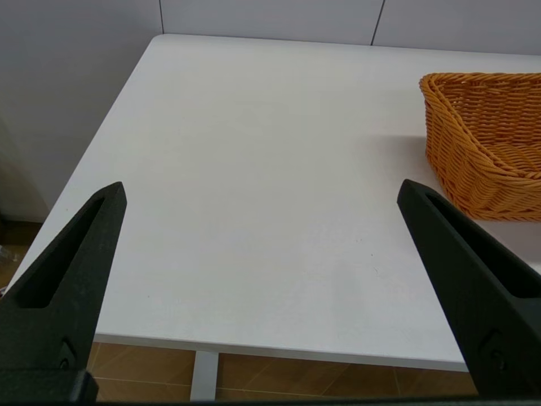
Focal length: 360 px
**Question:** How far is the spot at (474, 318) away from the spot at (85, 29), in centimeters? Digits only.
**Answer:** 82.6

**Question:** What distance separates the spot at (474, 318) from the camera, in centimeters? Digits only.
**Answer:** 8.7

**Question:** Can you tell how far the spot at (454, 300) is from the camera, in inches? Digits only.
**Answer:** 3.7

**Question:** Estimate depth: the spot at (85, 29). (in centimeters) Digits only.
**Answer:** 69.6

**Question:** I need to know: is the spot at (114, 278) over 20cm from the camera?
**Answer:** yes

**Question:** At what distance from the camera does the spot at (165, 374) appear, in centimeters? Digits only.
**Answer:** 90.8

